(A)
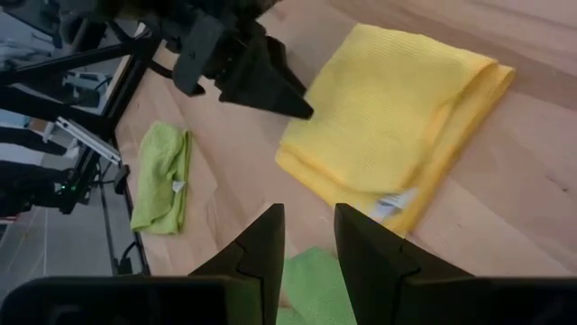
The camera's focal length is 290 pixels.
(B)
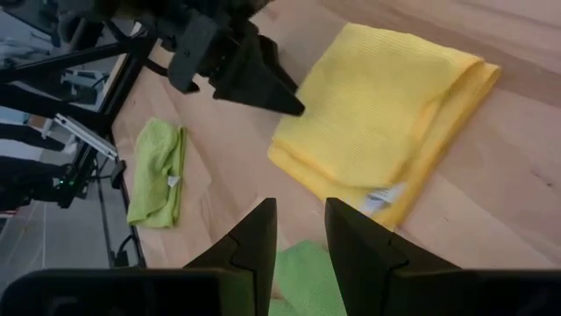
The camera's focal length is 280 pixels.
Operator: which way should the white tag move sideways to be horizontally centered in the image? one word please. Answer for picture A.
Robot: right
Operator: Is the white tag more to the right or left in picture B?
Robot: left
